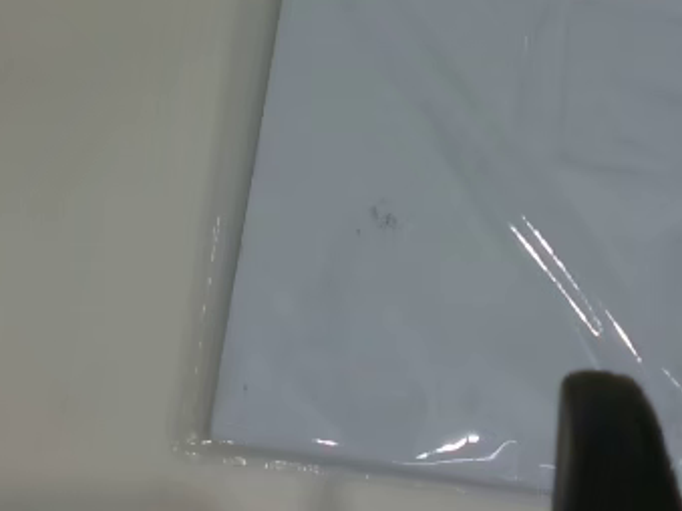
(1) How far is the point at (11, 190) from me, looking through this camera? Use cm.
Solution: ~37.4 cm
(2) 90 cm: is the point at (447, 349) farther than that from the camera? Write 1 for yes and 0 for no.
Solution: 0
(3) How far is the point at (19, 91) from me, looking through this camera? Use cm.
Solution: ~38.0 cm
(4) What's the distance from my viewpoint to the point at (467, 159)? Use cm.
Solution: ~40.0 cm
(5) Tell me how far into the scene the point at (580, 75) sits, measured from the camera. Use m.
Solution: ~0.410 m
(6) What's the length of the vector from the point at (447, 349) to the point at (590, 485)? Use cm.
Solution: ~28.6 cm
